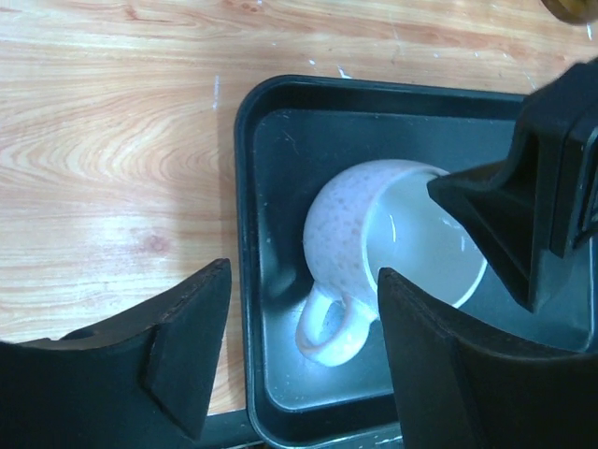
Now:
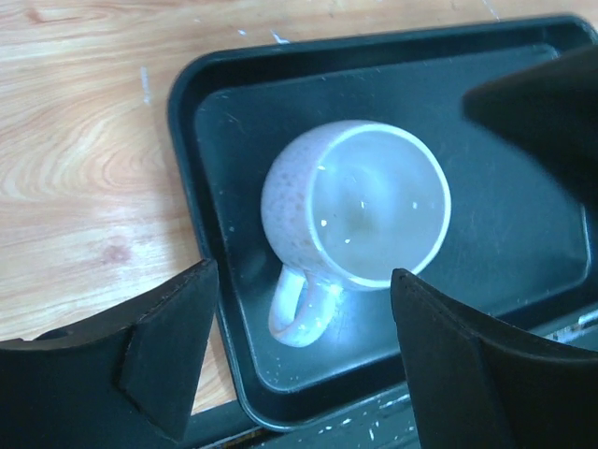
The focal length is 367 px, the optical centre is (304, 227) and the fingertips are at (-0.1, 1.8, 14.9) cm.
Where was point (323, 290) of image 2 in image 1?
[358, 314]
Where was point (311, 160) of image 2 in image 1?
[373, 190]
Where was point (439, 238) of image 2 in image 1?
[474, 284]
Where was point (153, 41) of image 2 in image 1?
[231, 54]
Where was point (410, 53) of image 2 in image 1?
[456, 109]
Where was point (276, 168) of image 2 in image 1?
[329, 192]
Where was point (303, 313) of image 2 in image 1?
[338, 334]
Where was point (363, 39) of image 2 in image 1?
[420, 89]
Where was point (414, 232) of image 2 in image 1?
[452, 272]
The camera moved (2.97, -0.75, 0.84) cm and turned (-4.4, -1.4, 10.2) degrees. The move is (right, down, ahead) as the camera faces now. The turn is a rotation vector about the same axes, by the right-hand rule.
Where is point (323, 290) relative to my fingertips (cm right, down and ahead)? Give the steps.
Match in image 1: (358, 314)
Lens distortion: small
With the camera's turn undone = (358, 314) rotated by (4.4, 1.4, -10.2) degrees = (378, 274)
Shift in x = 378 − 323 = 55 px
Pixels from centre = 378 − 304 = 74 px
Depth = (focal length × move right − pixels from centre × move ahead) ÷ shift = (367 × 2.97 − 74 × 0.84) ÷ 55 = (1089.99 − 62.16) ÷ 55 = 1027.83 ÷ 55 = 18.7 cm
Right of the camera = (x − centre x) × depth ÷ focal length = (323 − 304) × 18.7 ÷ 367 = 1.0 cm
Down from the camera = (y − centre y) × depth ÷ focal length = (290 − 227) × 18.7 ÷ 367 = 3.2 cm
From the fingertips = (right, down, depth) − fingertips = (1.0, 3.2, 18.7) − (-0.1, 1.8, 14.9) = (1.1, 1.4, 3.8) cm
Between the fingers? no
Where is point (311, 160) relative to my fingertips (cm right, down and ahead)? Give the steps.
Match in image 1: (373, 190)
Lens distortion: small
With the camera's turn undone = (373, 190) rotated by (4.4, 1.4, -10.2) degrees = (373, 148)
Shift in x = 373 − 311 = 62 px
Pixels from centre = 373 − 304 = 69 px
Depth = (focal length × move right − pixels from centre × move ahead) ÷ shift = (367 × 2.97 − 69 × 0.84) ÷ 62 = (1089.99 − 57.96) ÷ 62 = 1032.03 ÷ 62 = 16.6 cm
Right of the camera = (x − centre x) × depth ÷ focal length = (311 − 304) × 16.6 ÷ 367 = 0.3 cm
Down from the camera = (y − centre y) × depth ÷ focal length = (160 − 227) × 16.6 ÷ 367 = -3.0 cm
From the fingertips = (right, down, depth) − fingertips = (0.3, -3.0, 16.6) − (-0.1, 1.8, 14.9) = (0.4, -4.8, 1.7) cm
Between the fingers? no
